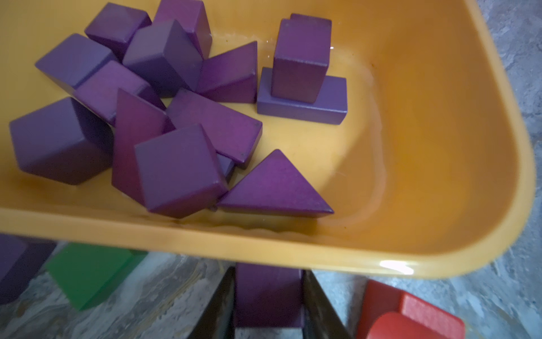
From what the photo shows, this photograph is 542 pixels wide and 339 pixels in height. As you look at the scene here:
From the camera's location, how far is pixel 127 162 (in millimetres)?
103

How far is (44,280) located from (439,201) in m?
0.20

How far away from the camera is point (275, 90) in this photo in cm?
11.9

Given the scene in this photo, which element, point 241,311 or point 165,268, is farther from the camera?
point 165,268

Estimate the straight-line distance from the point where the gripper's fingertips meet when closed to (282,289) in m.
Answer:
0.02

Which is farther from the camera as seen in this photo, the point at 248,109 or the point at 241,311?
the point at 248,109

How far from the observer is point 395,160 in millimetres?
122

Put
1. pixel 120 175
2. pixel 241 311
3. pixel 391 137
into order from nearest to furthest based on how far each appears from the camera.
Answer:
pixel 241 311 < pixel 120 175 < pixel 391 137

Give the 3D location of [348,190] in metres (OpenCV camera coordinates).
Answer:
(0.051, 0.014, 0.122)

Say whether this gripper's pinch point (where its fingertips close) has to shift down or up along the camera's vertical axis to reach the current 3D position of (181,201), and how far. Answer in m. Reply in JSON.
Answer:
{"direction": "up", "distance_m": 0.037}

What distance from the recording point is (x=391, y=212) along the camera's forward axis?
0.359ft

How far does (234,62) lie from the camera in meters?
0.13

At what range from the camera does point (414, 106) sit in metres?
0.11

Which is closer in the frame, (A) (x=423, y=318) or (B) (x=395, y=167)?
(A) (x=423, y=318)

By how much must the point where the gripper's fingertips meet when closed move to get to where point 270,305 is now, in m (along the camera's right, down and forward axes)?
(0.001, 0.002, -0.018)

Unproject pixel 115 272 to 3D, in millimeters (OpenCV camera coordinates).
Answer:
(-75, 49, 93)

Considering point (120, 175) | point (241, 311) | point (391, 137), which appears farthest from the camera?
point (391, 137)

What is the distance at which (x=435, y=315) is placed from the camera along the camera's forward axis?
8.1cm

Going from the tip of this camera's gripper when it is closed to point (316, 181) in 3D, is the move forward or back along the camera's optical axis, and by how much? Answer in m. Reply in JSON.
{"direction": "forward", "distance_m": 0.028}

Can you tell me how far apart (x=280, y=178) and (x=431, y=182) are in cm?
7.5

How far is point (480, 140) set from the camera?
0.08 m

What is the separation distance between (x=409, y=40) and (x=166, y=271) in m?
0.20

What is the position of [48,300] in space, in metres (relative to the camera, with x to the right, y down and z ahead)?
(-0.116, 0.066, 0.100)

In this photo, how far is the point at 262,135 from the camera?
132 mm

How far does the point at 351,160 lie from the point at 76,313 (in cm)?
17.6

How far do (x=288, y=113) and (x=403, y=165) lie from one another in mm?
78

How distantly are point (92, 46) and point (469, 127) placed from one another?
0.20m
